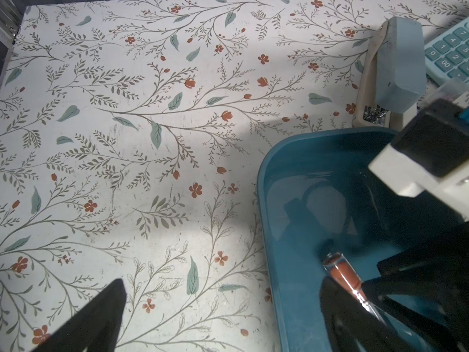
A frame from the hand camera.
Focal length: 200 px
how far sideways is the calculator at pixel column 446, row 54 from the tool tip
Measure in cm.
right 31.8

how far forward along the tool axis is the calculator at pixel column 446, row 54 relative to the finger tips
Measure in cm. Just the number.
25.6

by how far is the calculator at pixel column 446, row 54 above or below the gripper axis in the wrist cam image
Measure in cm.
up 10.6

